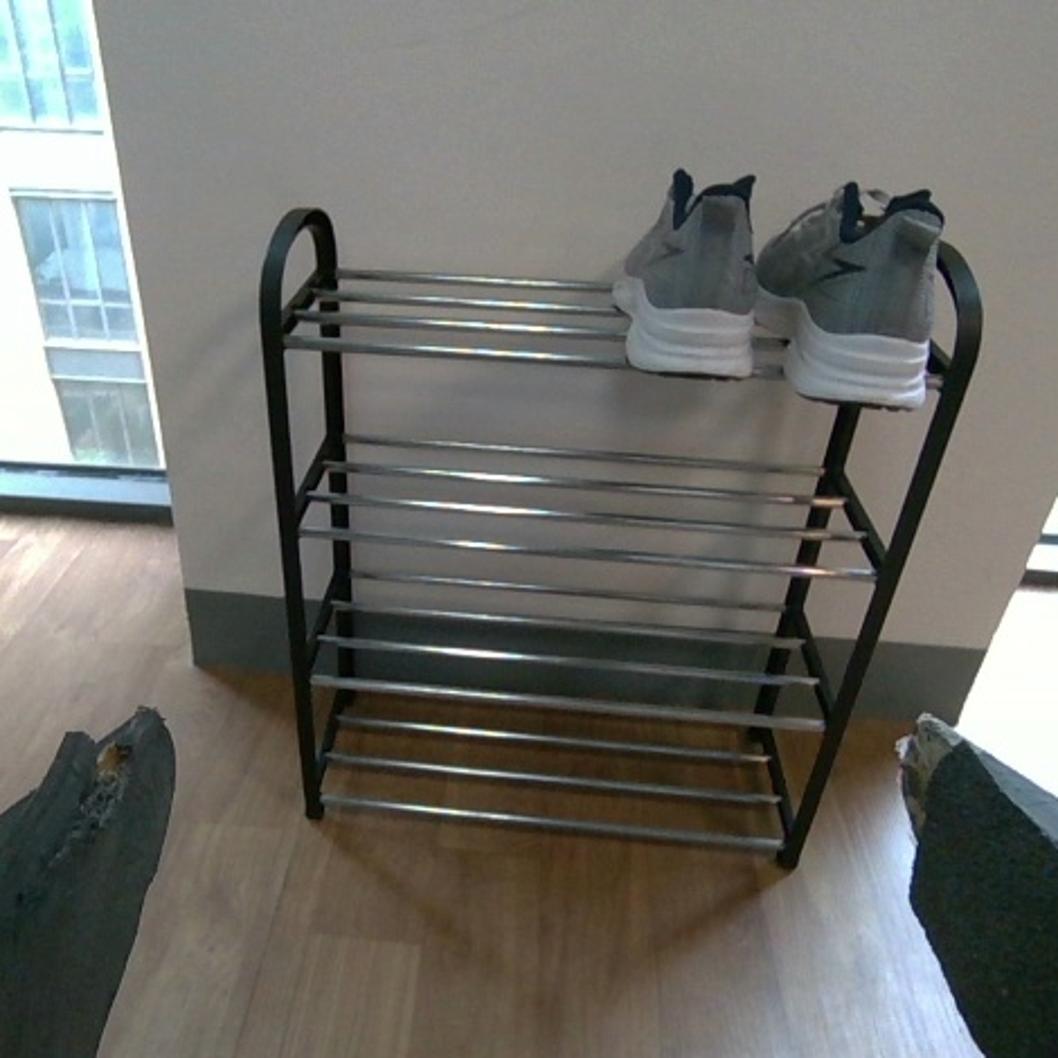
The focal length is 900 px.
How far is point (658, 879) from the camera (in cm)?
83.9
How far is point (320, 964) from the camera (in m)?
0.759
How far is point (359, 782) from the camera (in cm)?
92.6
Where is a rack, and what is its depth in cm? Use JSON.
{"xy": [491, 692], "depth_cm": 101.6}
